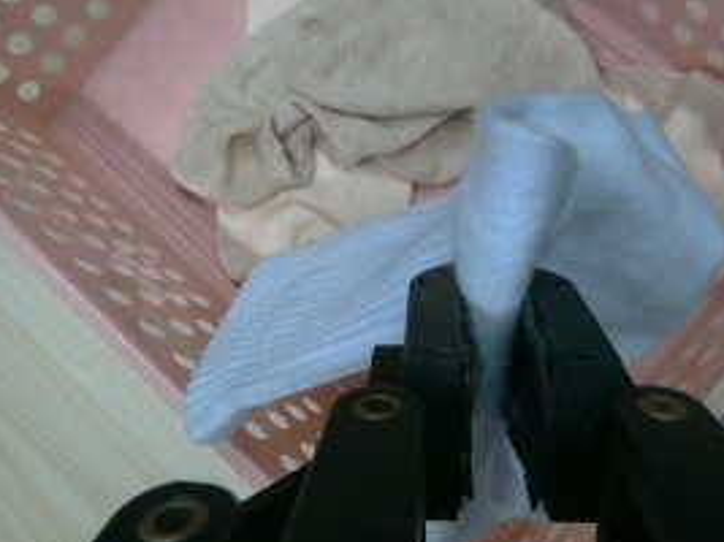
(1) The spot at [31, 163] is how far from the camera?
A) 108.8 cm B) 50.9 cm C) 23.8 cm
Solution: C)
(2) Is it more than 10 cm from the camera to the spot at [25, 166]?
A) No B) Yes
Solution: B)
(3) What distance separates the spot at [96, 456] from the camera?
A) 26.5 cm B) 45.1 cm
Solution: A)
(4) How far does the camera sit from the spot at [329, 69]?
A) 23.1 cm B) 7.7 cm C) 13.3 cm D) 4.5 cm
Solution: A)
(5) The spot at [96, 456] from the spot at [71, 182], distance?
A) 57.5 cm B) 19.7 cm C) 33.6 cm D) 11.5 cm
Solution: D)
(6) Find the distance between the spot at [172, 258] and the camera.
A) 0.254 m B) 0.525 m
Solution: A)
